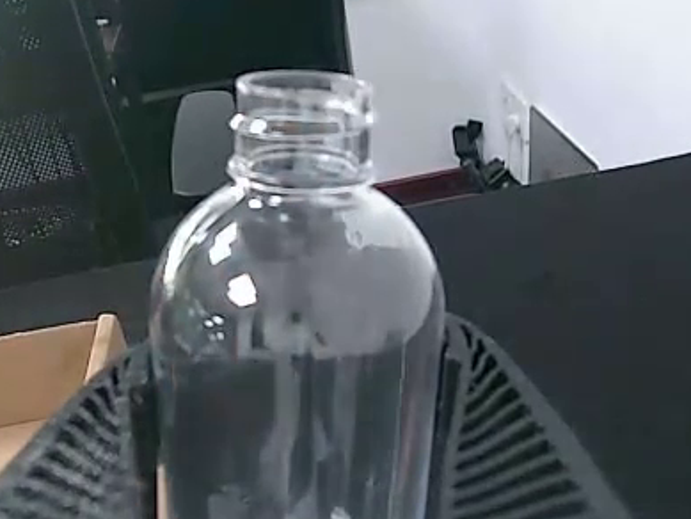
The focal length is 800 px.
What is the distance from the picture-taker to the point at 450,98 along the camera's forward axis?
176.8 cm

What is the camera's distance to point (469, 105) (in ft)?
5.845

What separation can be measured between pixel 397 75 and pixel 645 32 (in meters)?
0.785

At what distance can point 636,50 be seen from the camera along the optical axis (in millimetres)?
1051

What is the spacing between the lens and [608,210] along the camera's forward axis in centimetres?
44.7

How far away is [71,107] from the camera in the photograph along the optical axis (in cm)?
62.5

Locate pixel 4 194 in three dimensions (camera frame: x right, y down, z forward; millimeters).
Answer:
(-279, -53, 654)

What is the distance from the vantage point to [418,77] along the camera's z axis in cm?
174.4

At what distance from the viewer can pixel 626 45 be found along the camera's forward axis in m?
1.074

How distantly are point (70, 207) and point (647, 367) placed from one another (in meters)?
0.492

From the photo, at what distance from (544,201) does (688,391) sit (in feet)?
0.533

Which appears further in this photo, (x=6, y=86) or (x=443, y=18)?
(x=443, y=18)

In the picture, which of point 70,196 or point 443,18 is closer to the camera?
point 70,196

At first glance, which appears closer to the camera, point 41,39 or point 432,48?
point 41,39

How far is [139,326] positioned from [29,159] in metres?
0.275

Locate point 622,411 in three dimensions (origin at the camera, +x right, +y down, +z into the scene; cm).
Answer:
(11.1, 6.1, 33.0)

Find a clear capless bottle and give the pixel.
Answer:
(301,240)

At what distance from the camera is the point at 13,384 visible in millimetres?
382
